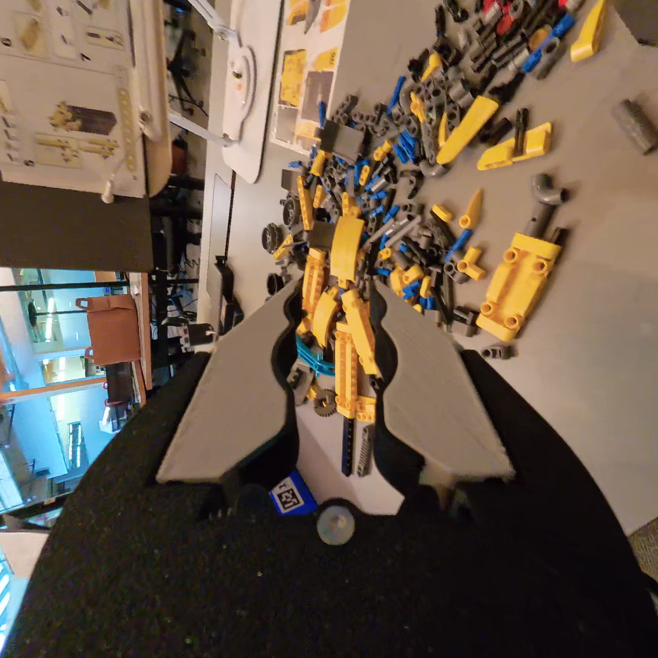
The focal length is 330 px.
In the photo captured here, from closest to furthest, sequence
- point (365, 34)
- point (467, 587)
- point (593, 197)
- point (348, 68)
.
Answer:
1. point (467, 587)
2. point (593, 197)
3. point (365, 34)
4. point (348, 68)

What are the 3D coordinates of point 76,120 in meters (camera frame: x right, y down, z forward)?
(-0.241, -0.200, 0.314)

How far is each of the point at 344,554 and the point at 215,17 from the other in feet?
1.912

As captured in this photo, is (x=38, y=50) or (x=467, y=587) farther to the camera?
(x=38, y=50)

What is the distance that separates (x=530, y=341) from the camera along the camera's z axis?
17.7 centimetres

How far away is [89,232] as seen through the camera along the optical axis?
354 millimetres

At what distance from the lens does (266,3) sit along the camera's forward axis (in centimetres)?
36.7

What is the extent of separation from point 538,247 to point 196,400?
17.0 centimetres

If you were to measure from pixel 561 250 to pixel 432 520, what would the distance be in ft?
0.532

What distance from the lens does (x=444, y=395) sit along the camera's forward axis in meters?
0.080

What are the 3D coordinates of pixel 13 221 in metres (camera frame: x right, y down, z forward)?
(-0.320, -0.109, 0.338)

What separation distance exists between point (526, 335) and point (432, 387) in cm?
12.8

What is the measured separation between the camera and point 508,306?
0.594 feet

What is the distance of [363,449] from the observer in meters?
0.303

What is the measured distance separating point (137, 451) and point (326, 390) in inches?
10.93

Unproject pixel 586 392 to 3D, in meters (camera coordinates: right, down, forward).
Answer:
(0.128, 0.032, 0.158)

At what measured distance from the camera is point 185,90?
308.3 cm

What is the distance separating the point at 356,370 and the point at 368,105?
223 millimetres

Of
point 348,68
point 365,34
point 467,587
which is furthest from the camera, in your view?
point 348,68

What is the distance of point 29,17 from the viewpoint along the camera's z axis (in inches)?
11.04

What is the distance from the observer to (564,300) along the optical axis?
0.160 meters

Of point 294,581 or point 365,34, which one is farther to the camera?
point 365,34

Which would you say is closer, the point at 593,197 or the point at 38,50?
the point at 593,197
